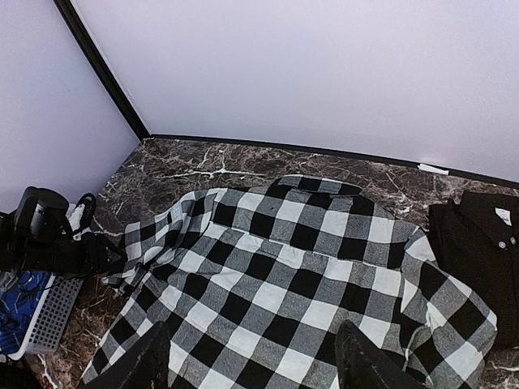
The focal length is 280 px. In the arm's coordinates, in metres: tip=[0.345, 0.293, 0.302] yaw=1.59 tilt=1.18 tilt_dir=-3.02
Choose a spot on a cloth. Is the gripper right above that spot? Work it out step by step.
Cloth: at (255, 273)
Going straight down, the gripper lands at: (309, 377)
Gap right in the picture ≈ -0.072 m
Gap up in the picture ≈ 0.165 m
Picture right, in the arm's axes = (cos(yaw), sin(yaw)) = (cos(1.59), sin(1.59)) = (-0.019, 1.000)
Picture up, in the arm's axes = (-sin(yaw), cos(yaw)) = (-1.000, -0.019)
Move = gap right * picture right + gap up * picture up = -0.072 * (-0.019, 1.000) + 0.165 * (-1.000, -0.019) = (-0.164, -0.075) m
New position = tip + move = (0.345, 0.293) + (-0.164, -0.075) = (0.181, 0.218) m
Length of the move = sqrt((-0.164)^2 + (-0.075)^2) = 0.180 m
Lined up (within 0.02 m)? 0.180 >= 0.02, so no
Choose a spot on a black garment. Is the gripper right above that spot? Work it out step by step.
Black garment: at (474, 243)
Going straight down, the gripper lands at: (309, 377)
Gap right in the picture ≈ 0.263 m
Gap up in the picture ≈ 0.126 m
Picture right, in the arm's axes = (cos(yaw), sin(yaw)) = (cos(1.59), sin(1.59)) = (-0.019, 1.000)
Picture up, in the arm's axes = (-sin(yaw), cos(yaw)) = (-1.000, -0.019)
Move = gap right * picture right + gap up * picture up = 0.263 * (-0.019, 1.000) + 0.126 * (-1.000, -0.019) = (-0.131, 0.261) m
New position = tip + move = (0.345, 0.293) + (-0.131, 0.261) = (0.214, 0.554) m
Length of the move = sqrt((-0.131)^2 + 0.261^2) = 0.292 m
Lined up (within 0.02 m)? 0.292 >= 0.02, so no
